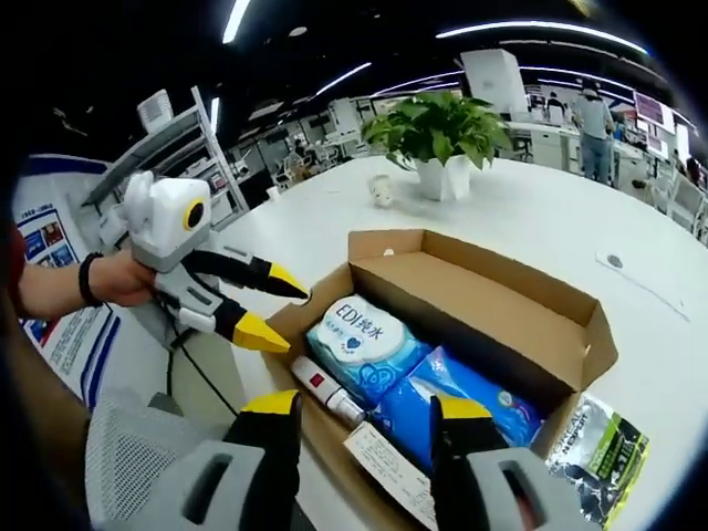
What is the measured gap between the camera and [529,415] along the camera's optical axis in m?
0.129

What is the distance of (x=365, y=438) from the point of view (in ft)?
0.508

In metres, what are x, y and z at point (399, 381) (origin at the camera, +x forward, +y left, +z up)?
(0.203, -0.033, -0.088)

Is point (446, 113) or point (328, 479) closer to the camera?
point (328, 479)

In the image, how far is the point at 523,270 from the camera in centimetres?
25.6

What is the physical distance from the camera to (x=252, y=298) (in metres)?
0.480

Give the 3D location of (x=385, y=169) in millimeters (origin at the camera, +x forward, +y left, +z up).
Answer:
(1032, -103, 569)

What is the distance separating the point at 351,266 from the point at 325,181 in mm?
1065

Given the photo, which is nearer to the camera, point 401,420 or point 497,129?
point 401,420

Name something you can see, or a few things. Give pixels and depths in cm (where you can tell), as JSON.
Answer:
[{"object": "slim white carton", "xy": [387, 465], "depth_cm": 13.3}, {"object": "dark-and-green sachet pack", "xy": [597, 448]}, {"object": "white tube", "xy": [326, 393], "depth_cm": 23.2}, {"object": "blue soft pack", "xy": [482, 386], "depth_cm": 16.4}, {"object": "white-and-blue wipes pack", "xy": [360, 337], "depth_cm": 23.6}, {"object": "brown cardboard shoe box", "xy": [487, 288], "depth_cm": 26.6}]

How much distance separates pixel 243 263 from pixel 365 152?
5429 millimetres

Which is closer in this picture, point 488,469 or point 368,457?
point 488,469

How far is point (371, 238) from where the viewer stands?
319 mm

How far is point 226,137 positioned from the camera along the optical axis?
407.6 centimetres

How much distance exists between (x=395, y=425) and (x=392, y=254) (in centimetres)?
24.7

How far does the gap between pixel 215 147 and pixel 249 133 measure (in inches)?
181.56

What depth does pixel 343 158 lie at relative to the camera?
480.6cm

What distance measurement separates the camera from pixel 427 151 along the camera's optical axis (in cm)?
47.1
